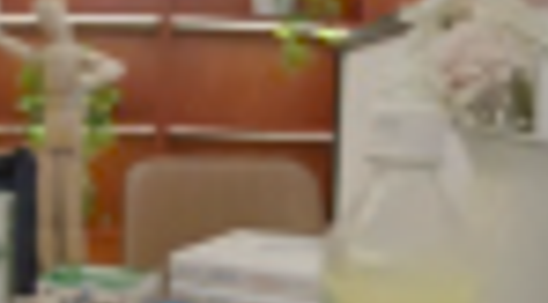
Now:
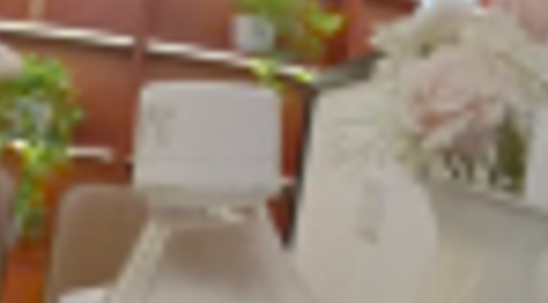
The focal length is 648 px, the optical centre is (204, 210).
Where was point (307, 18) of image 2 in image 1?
out of view
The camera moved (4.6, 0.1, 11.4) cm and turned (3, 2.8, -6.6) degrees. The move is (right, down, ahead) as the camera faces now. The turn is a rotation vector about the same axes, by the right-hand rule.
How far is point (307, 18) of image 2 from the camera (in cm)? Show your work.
In image 1: out of view, so can't triangulate
Depth by eye ≈ 238.2 cm
